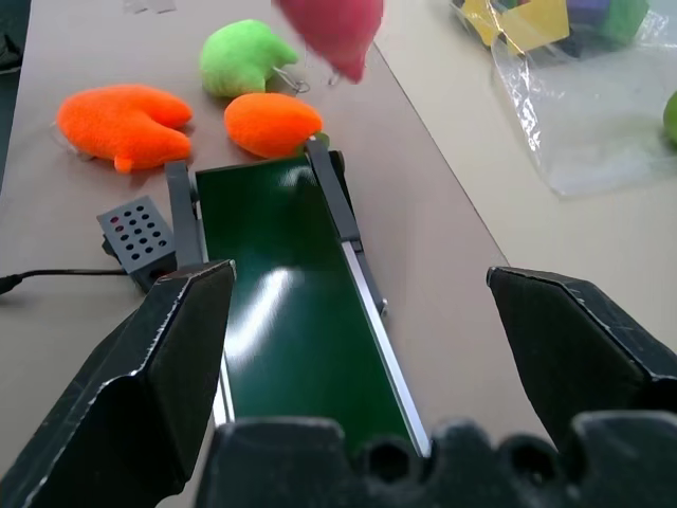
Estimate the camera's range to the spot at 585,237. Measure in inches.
~13.3 inches.
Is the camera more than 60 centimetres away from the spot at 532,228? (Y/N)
N.
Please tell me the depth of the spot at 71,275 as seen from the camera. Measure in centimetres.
~28.7 centimetres.
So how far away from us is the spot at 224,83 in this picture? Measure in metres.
~0.376 metres.
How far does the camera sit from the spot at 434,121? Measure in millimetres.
~411 millimetres.
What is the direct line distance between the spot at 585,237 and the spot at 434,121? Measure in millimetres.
~174 millimetres.
